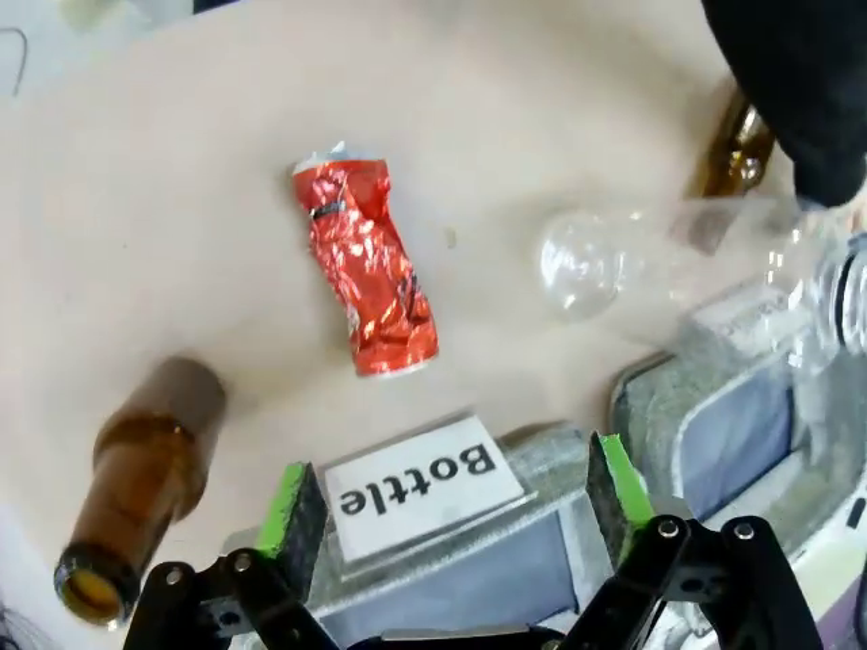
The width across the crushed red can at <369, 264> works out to 1.8 inches.
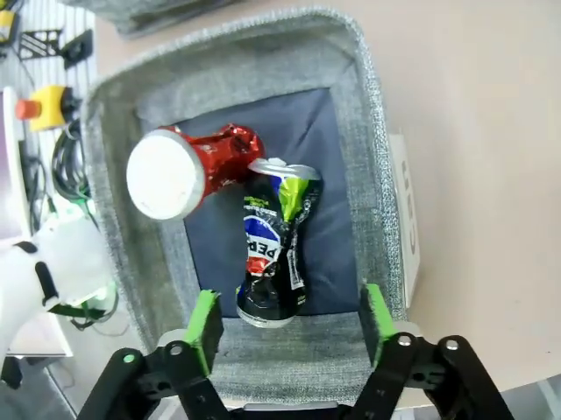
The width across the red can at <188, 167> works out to 1.7 inches.
